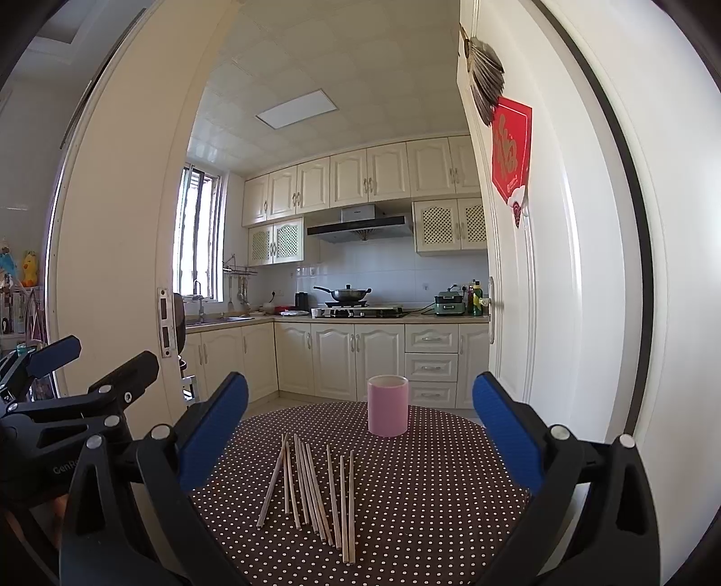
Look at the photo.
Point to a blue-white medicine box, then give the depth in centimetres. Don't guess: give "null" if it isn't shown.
null

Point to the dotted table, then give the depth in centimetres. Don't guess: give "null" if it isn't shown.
(428, 496), 27.6 cm

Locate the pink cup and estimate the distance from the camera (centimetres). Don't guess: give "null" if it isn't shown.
(388, 407), 47.7 cm

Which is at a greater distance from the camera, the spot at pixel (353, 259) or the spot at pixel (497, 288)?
the spot at pixel (353, 259)

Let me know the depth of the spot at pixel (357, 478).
33.2 cm

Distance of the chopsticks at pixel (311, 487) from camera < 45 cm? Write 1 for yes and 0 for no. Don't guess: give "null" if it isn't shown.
1

